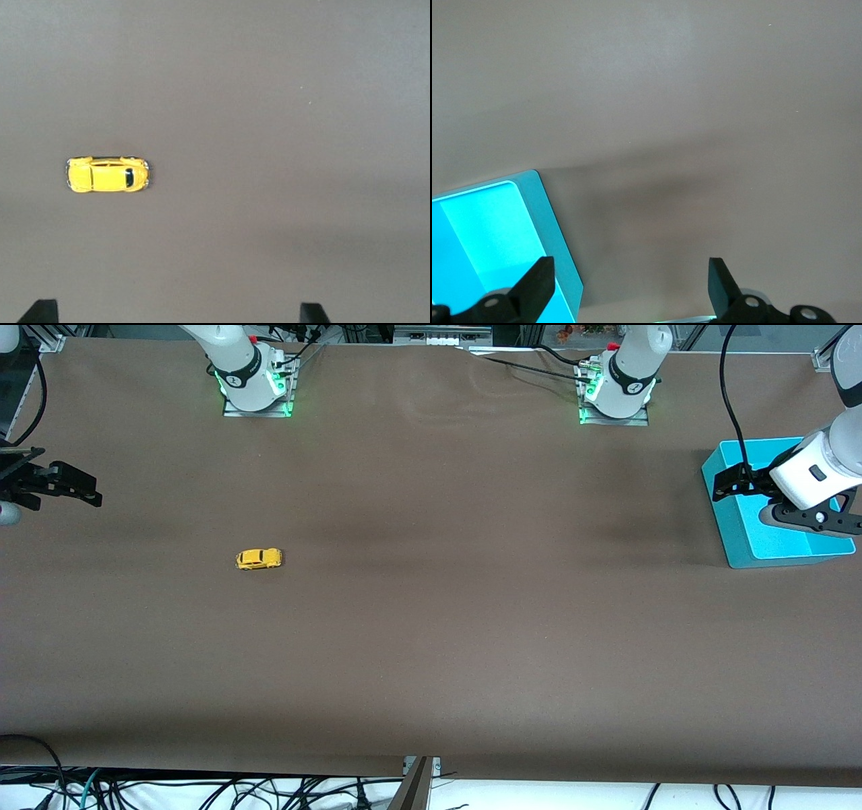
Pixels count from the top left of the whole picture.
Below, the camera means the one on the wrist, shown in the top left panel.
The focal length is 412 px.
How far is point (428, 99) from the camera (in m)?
0.54
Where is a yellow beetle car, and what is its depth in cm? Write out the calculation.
Pixel: (108, 174)
Edge pixels: (67, 174), (149, 174)
Size in the image = 149 - 67 = 82 px
Real size: about 10.7 cm
Depth = focal length * real size / size in the image = 412 * 10.7 / 82 = 53.8 cm
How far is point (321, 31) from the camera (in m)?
0.52
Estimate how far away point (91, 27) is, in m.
0.52
